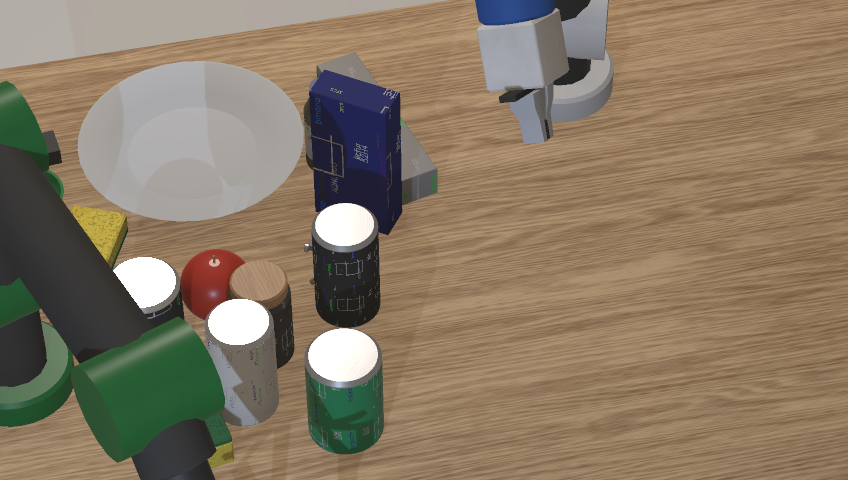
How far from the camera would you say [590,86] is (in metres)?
2.847

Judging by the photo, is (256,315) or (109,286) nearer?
(109,286)

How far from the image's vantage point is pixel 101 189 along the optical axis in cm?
276.2

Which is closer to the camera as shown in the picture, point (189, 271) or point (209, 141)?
point (189, 271)

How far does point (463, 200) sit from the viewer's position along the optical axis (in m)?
2.781

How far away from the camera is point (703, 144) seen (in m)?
2.835

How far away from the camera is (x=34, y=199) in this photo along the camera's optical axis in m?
2.287

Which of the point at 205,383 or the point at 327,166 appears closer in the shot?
the point at 205,383

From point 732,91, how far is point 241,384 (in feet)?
2.293

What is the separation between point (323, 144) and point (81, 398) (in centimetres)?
55.0

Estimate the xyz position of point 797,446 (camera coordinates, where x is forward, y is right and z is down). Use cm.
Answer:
(255.6, 36.3, 20.0)

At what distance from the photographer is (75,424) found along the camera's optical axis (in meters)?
2.580

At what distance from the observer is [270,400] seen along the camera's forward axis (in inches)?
100.93

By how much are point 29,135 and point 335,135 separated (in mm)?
427

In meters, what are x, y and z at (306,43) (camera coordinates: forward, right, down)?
(2.947, -0.131, -0.220)

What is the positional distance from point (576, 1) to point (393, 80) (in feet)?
0.839

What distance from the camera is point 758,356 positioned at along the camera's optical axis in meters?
2.633
